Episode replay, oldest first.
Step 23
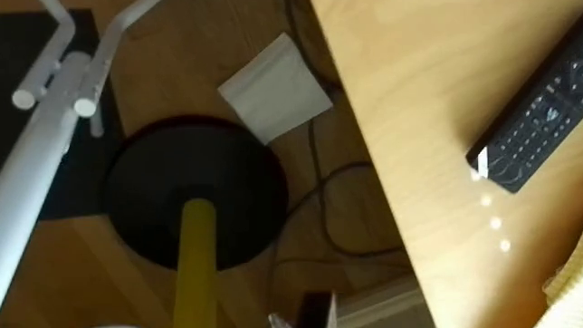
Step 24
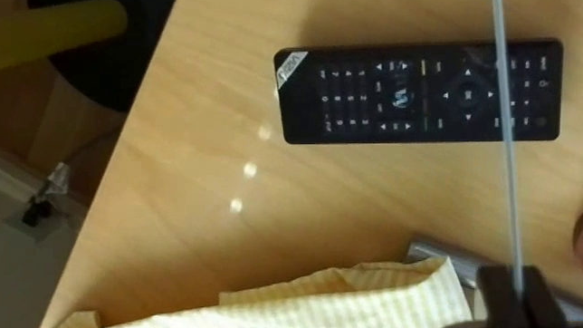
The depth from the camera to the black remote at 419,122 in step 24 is 38 centimetres.
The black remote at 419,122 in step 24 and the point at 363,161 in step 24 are 6 centimetres apart.
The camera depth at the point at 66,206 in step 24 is 142 centimetres.
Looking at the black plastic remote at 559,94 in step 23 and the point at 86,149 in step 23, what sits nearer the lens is the black plastic remote at 559,94 in step 23.
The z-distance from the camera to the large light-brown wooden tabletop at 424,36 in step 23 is 50 centimetres.
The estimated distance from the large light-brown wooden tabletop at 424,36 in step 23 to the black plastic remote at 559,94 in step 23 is 11 centimetres.
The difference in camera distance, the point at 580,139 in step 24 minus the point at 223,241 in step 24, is -10 centimetres.
